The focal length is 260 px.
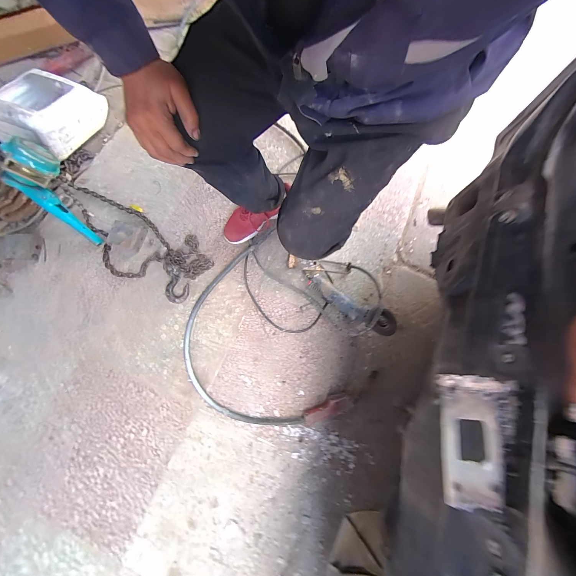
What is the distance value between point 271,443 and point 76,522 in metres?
0.549

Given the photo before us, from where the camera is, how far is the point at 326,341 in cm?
82.5

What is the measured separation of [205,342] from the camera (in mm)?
807

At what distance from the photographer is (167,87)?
0.371 meters

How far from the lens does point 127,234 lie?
2.743 feet

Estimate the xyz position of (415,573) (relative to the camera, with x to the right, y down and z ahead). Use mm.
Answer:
(199, 447, 407)

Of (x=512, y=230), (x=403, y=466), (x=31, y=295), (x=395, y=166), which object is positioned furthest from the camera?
(x=31, y=295)

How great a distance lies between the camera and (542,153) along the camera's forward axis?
408 millimetres

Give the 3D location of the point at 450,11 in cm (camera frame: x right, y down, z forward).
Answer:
(10.5, -17.9, 16.8)

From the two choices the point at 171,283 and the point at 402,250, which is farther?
the point at 402,250

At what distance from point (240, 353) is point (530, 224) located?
0.719 m

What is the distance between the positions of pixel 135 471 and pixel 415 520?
2.311 ft

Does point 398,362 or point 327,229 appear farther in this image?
point 398,362

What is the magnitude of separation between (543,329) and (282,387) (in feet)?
2.019

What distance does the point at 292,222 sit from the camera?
0.512 metres

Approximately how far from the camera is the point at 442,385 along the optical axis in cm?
31.3

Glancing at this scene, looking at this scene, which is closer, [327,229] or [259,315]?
[327,229]

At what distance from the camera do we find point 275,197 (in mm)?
788

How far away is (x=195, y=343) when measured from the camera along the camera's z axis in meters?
0.802

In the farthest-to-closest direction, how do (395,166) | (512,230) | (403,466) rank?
(403,466)
(395,166)
(512,230)

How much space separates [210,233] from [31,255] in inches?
22.96

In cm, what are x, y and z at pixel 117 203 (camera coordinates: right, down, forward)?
(-61.6, -30.6, 91.1)

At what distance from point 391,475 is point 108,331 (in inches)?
37.30
